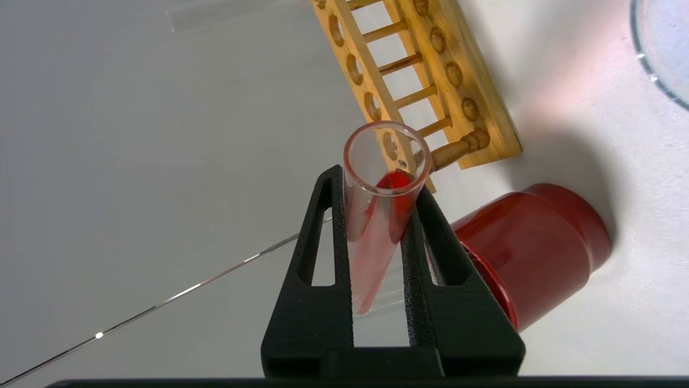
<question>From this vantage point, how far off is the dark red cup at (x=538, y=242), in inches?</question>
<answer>I'd say 8.1 inches.</answer>
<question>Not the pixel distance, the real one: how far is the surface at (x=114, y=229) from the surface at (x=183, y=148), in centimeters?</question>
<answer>roughly 11.5 centimeters</answer>
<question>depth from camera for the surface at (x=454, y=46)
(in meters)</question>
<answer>About 0.249 meters.</answer>
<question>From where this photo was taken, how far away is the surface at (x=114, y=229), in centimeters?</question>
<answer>Around 38.1 centimeters.</answer>
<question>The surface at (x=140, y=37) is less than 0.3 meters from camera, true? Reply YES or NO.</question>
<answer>NO</answer>
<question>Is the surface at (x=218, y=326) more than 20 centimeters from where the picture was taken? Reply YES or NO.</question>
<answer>YES</answer>
